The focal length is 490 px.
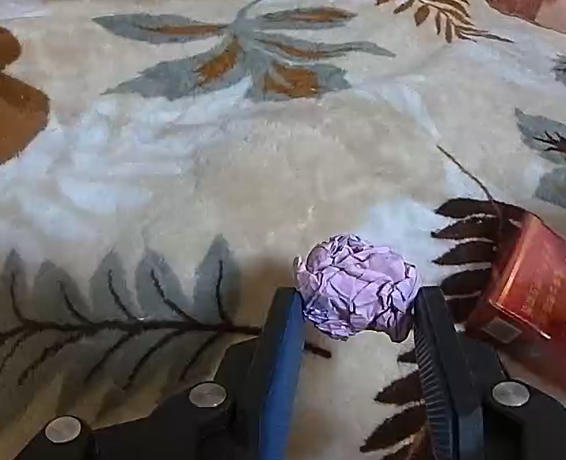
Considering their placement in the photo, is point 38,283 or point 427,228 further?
point 427,228

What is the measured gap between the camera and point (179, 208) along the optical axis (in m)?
0.174

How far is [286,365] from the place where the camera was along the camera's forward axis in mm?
98

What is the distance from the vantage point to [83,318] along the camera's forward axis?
0.489 feet

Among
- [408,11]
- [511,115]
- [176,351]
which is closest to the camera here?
[176,351]

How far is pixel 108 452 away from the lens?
76 millimetres

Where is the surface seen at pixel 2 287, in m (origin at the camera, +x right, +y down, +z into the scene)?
(-0.100, 0.023, 0.152)

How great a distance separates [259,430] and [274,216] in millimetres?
105

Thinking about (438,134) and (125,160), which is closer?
(125,160)

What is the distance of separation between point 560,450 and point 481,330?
12.2cm

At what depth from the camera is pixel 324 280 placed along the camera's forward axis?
0.116 meters

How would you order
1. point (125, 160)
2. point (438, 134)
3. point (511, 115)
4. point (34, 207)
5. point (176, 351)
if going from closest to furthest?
point (176, 351), point (34, 207), point (125, 160), point (438, 134), point (511, 115)

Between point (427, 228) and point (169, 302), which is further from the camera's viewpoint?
point (427, 228)

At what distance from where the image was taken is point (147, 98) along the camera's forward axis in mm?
223

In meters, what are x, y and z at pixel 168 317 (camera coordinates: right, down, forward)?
(-0.038, 0.029, 0.154)

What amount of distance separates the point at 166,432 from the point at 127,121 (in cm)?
16.5

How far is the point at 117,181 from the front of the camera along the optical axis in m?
0.186

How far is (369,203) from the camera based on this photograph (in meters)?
0.193

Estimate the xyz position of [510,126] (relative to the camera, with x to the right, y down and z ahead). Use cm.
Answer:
(14.0, -6.3, 27.4)

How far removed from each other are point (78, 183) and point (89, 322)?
0.203 feet

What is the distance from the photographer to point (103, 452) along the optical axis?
2.98 inches

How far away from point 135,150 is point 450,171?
0.487 ft
